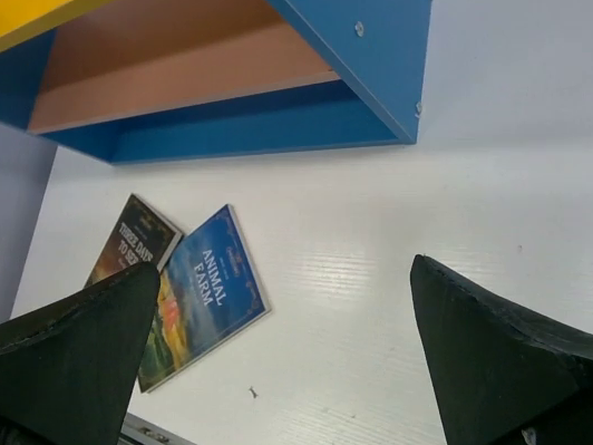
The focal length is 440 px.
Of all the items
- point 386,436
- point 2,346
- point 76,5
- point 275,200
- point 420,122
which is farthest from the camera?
point 275,200

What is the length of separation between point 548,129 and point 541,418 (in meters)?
0.343

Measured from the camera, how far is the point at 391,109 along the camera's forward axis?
36.7cm

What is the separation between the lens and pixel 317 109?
483mm

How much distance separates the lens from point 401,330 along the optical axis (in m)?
0.383

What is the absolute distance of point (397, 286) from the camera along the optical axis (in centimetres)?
39.4

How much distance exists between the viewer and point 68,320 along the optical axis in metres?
0.093

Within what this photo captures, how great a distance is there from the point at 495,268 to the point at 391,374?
0.408 ft

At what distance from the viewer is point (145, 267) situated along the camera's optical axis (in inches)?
5.43

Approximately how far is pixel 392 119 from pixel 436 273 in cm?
27.2

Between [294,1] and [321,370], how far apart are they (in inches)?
12.41

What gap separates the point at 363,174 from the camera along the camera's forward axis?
44.0cm

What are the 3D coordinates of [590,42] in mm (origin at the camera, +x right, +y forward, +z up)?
(238, 348, 145)

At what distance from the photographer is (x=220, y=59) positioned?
1.267 feet

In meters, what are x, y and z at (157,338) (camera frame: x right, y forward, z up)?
(-0.169, 0.539, -0.141)

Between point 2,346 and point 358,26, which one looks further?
point 358,26

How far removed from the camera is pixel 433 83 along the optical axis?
0.420 meters

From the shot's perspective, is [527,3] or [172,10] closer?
[527,3]

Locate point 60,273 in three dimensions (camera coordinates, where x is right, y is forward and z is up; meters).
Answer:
(-0.385, 0.718, -0.084)

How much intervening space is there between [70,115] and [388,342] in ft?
1.467

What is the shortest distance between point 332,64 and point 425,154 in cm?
15.1

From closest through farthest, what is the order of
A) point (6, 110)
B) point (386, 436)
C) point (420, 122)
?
point (386, 436), point (420, 122), point (6, 110)
